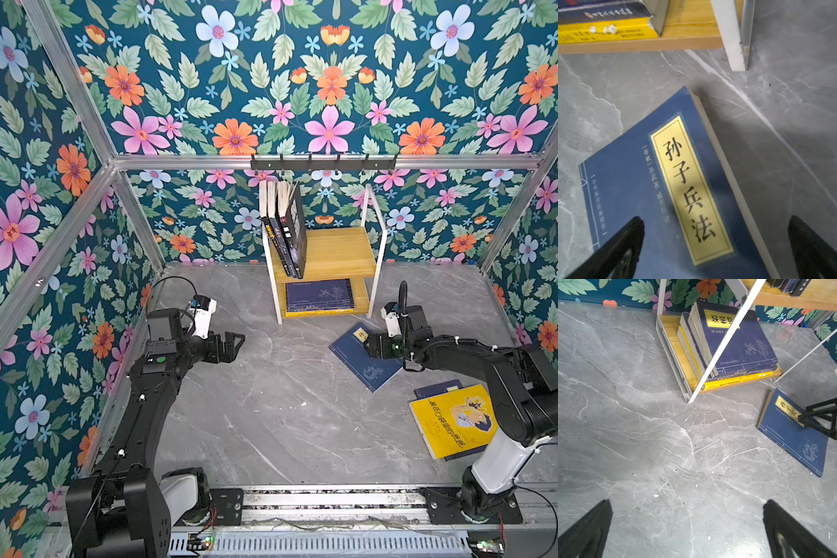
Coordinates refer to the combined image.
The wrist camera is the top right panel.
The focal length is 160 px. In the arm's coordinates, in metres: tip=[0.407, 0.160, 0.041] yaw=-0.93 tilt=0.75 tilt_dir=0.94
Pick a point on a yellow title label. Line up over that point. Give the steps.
Yellow title label: at (690, 188)
Where the gripper would land: (715, 220)
Offset right in the picture ≈ -0.018 m
Offset up in the picture ≈ 0.018 m
Picture right, in the arm's axes = (cos(yaw), sin(yaw)) = (cos(-0.93), sin(-0.93)) = (0.598, -0.802)
Picture up, in the arm's axes = (-sin(yaw), cos(yaw)) = (0.802, 0.598)
Move = offset right · picture right + offset up · picture up = -0.018 · (0.598, -0.802) + 0.018 · (0.802, 0.598) = (0.004, 0.025) m
New position = tip + move = (0.407, 0.160) + (0.004, 0.025) = (0.411, 0.185) m
Distance to move = √(0.004² + 0.025²) = 0.025 m
Lined up already (within 0.02 m)? 0.025 ≥ 0.02, so no
